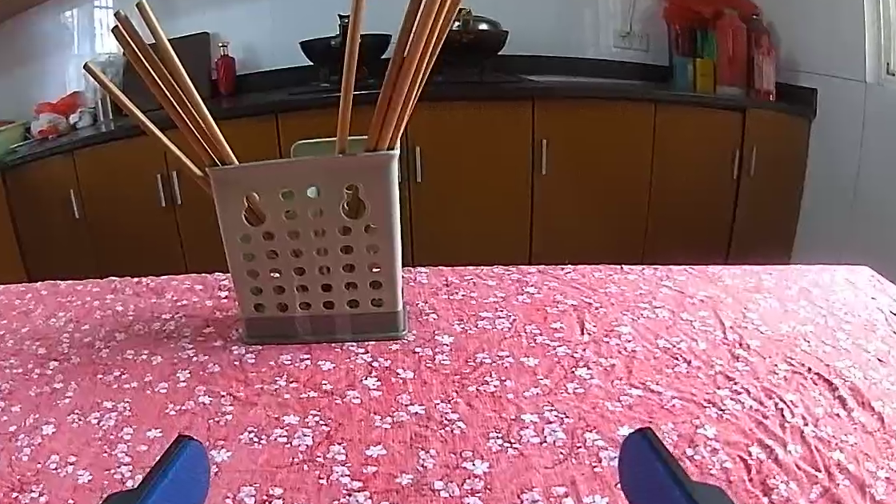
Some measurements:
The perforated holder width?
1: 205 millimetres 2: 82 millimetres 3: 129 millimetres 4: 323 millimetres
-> 3
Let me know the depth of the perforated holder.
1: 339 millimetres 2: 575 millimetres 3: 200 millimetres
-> 1
